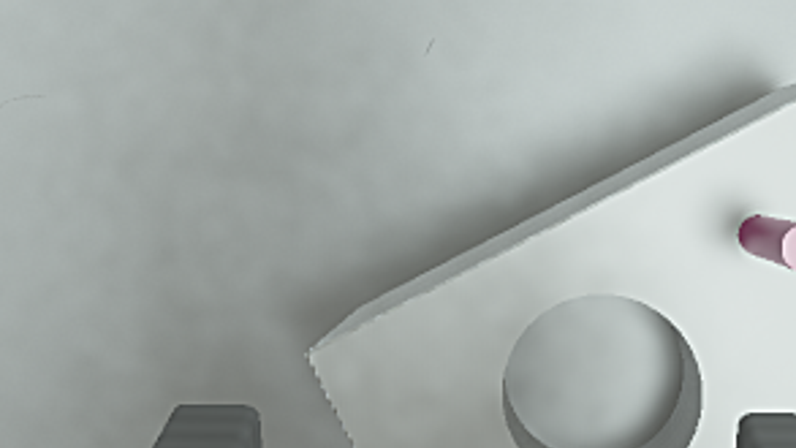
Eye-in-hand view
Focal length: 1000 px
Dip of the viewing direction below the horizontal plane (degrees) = 82
